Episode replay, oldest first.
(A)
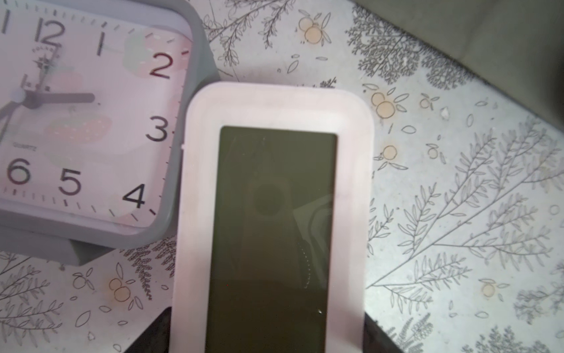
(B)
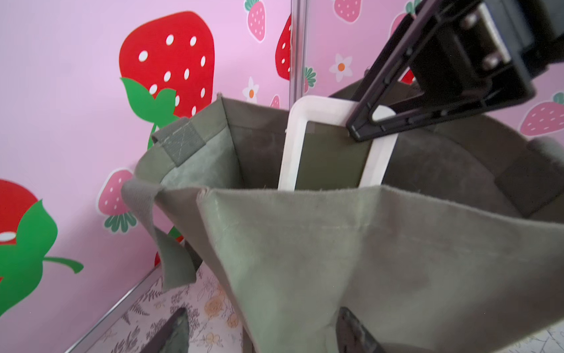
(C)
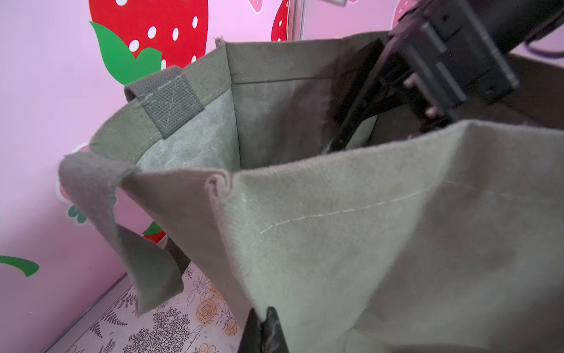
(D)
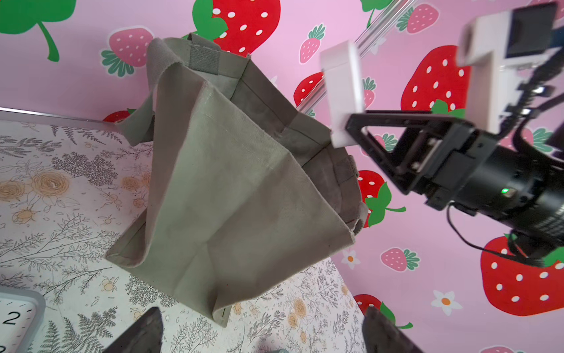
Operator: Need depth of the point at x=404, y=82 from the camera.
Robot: 66.8 cm
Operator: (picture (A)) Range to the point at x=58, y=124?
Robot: 9.0 cm
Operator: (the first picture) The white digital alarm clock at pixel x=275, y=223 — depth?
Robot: 7.8 cm
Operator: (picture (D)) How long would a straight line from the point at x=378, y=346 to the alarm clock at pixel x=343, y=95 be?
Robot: 19.1 cm
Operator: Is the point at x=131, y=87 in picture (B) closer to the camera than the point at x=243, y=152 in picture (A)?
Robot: nope
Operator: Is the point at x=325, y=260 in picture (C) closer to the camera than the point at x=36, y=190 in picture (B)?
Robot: yep
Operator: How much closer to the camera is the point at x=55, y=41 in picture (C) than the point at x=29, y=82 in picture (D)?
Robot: 13.2 cm
